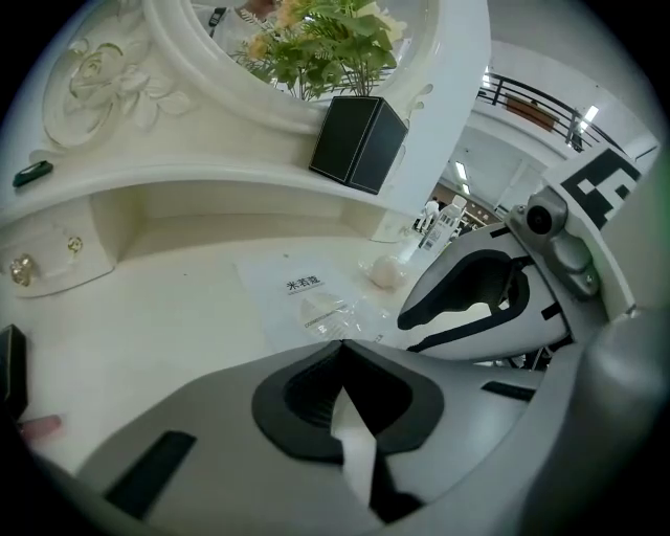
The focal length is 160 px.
Along the camera's viewing axis, the sponge @ column 388, row 271 is 7.6 inches out.
Along the camera's viewing axis, the spot at column 453, row 172 is 110.1 inches out.
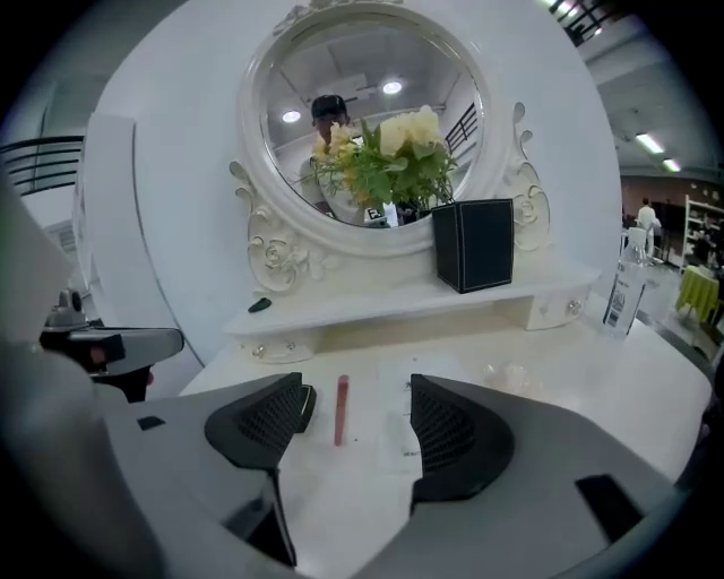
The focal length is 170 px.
Along the camera's viewing axis, the pink stick @ column 341, row 409 is 7.6 inches out.
Along the camera's viewing axis, the spot at column 313, row 380 is 9.8 inches out.
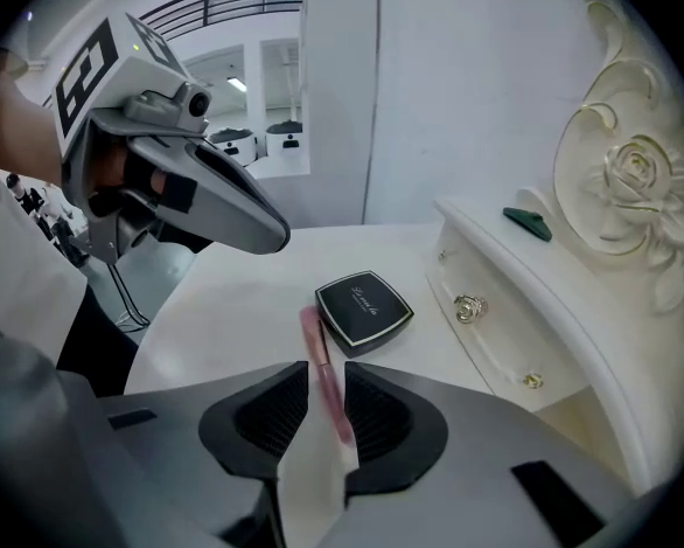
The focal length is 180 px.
Along the camera's viewing axis, the small drawer @ column 489, row 325 is 4.2 inches out.
Along the camera's viewing axis, the white dressing table @ column 224, row 314 is 6.0 inches out.
